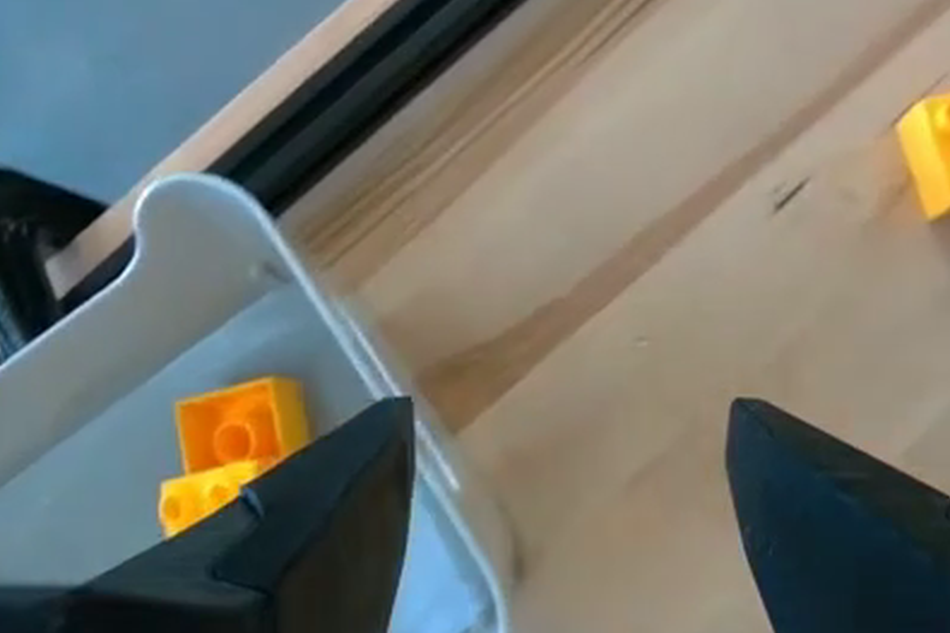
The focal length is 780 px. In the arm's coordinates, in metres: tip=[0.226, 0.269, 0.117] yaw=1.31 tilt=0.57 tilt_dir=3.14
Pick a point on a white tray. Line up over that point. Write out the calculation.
White tray: at (258, 285)
Where the gripper would land: (618, 450)
Gap right in the picture ≈ -0.114 m
Gap up in the picture ≈ 0.052 m
Picture right, in the arm's axes = (cos(yaw), sin(yaw)) = (cos(1.31), sin(1.31)) = (0.258, 0.966)
Picture up, in the arm's axes = (-sin(yaw), cos(yaw)) = (-0.966, 0.258)
Move = gap right · picture right + gap up · picture up = -0.114 · (0.258, 0.966) + 0.052 · (-0.966, 0.258) = (-0.080, -0.097) m
Goal = tip + move = (0.226, 0.269) + (-0.080, -0.097) = (0.146, 0.172) m
Distance to move = √((-0.080)² + (-0.097)²) = 0.126 m
Lined up before moving (within 0.02 m)? 0.126 ≥ 0.02, so no
